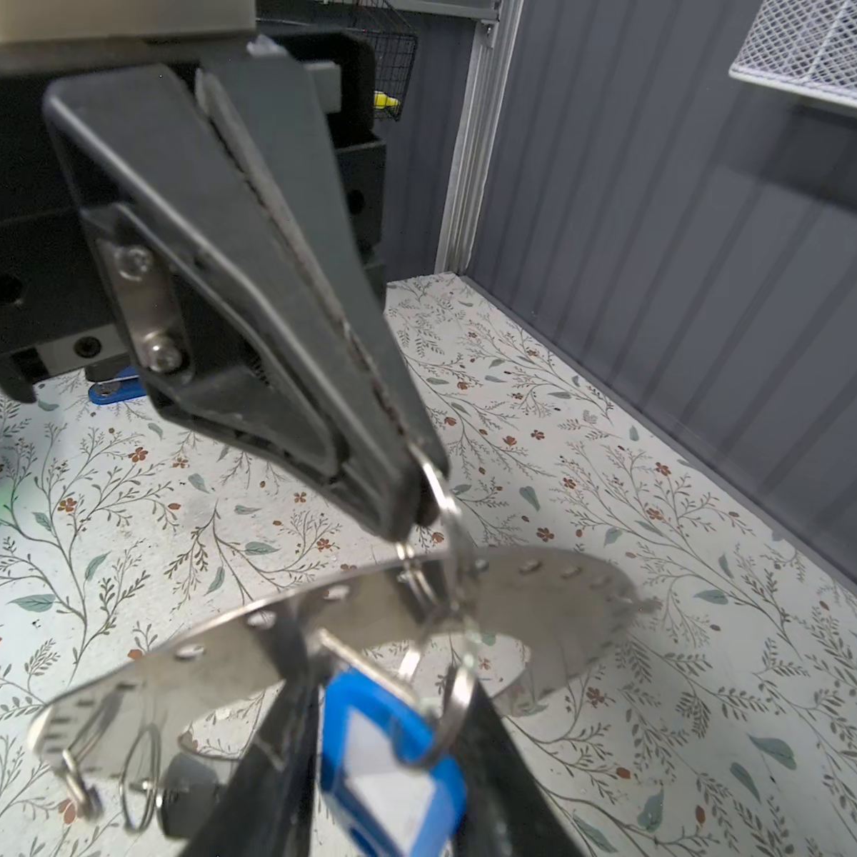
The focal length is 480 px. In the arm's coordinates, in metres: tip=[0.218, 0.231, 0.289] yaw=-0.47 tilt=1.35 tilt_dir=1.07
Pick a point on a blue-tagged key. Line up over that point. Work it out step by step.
Blue-tagged key: pixel (397, 805)
Going straight down, the gripper lands at: (378, 691)
Offset right in the image ~ 0.000 m
Offset up in the image ~ -0.022 m
Image right, in the arm's axes = (cos(yaw), sin(yaw)) = (cos(-0.47), sin(-0.47)) = (0.892, -0.453)
Image up, in the arm's axes = (-sin(yaw), cos(yaw)) = (0.453, 0.892)
Move = offset right * image right + offset up * image up = 0.000 * (0.892, -0.453) + (-0.022) * (0.453, 0.892) = (-0.010, -0.020) m
Goal = tip + move = (0.218, 0.231) + (-0.010, -0.020) = (0.208, 0.211) m
Length of the move = sqrt((-0.010)**2 + (-0.020)**2) = 0.022 m
Lined up to begin with (within 0.02 m)? 0.022 >= 0.02, so no
